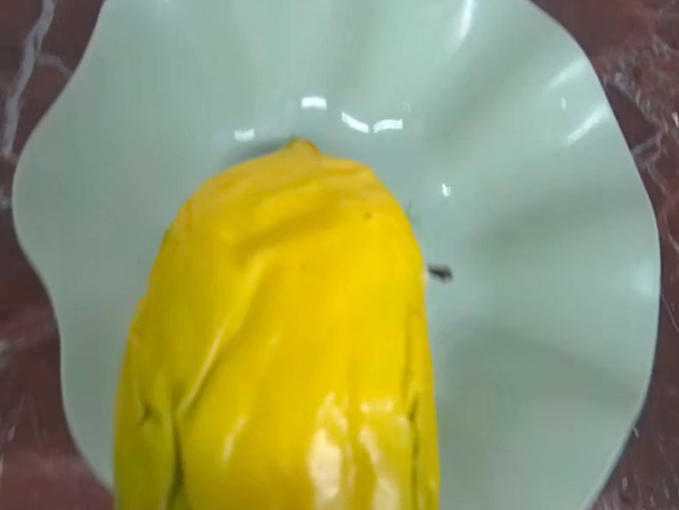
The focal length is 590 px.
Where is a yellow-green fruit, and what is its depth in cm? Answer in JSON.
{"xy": [275, 396], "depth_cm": 6.7}
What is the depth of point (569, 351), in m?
0.23
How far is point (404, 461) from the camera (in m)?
0.07
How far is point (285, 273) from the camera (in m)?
0.07
